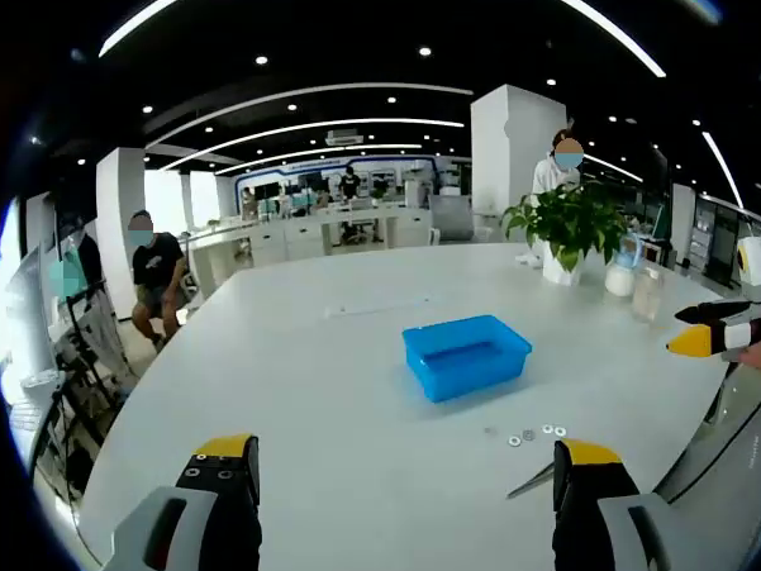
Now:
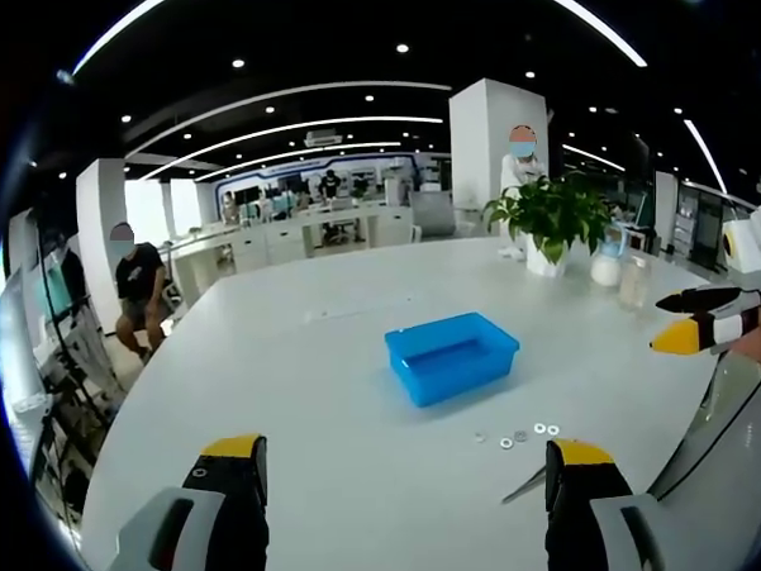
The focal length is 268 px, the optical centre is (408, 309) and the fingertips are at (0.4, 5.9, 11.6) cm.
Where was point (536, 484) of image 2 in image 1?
[542, 480]
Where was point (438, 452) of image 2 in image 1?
[448, 447]
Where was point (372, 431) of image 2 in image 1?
[386, 424]
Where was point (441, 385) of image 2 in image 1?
[455, 383]
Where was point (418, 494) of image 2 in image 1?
[426, 486]
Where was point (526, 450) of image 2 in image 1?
[533, 448]
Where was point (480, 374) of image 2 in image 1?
[493, 374]
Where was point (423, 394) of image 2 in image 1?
[438, 390]
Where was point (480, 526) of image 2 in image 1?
[485, 519]
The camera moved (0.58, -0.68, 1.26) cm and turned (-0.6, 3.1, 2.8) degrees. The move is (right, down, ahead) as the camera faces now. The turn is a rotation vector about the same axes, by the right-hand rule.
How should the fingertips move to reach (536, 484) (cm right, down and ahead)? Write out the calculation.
Match in image 1: (542, 480)
Lens distortion: too large to triangulate
Depth: about 21.5 cm
Right of the camera: about 13.5 cm
Down from the camera: about 18.5 cm
From the fingertips = (right, down, depth) - fingertips = (13.5, 18.5, 21.5) - (0.4, 5.9, 11.6) = (13.1, 12.6, 9.9) cm
Between the fingers? no
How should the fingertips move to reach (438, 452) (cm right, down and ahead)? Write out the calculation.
Match in image 1: (448, 447)
Lens distortion: too large to triangulate
Depth: about 27.0 cm
Right of the camera: about 3.4 cm
Down from the camera: about 16.2 cm
From the fingertips = (right, down, depth) - fingertips = (3.4, 16.2, 27.0) - (0.4, 5.9, 11.6) = (3.0, 10.3, 15.4) cm
Between the fingers? no
